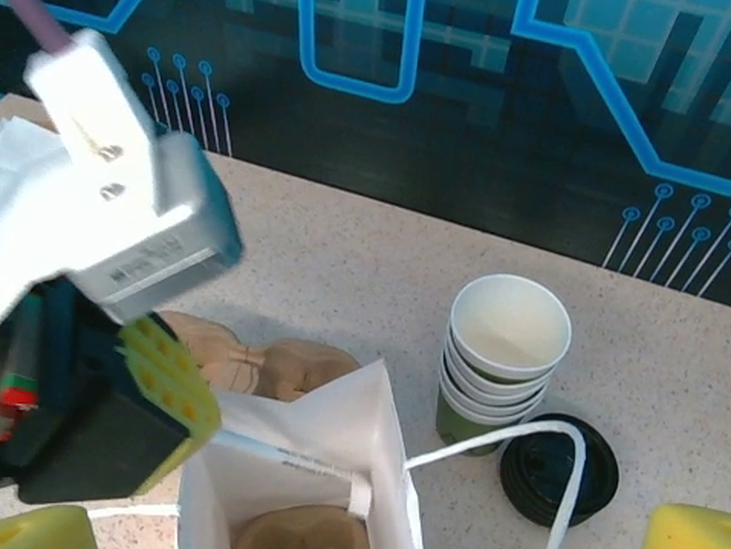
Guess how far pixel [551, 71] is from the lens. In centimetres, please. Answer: 58.3
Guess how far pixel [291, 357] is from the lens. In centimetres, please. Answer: 51.3
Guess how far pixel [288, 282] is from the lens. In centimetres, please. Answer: 68.0
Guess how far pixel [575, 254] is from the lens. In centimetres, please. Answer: 72.0
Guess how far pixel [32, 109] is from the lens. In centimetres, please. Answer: 87.6
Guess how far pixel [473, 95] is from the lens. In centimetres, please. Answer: 63.0
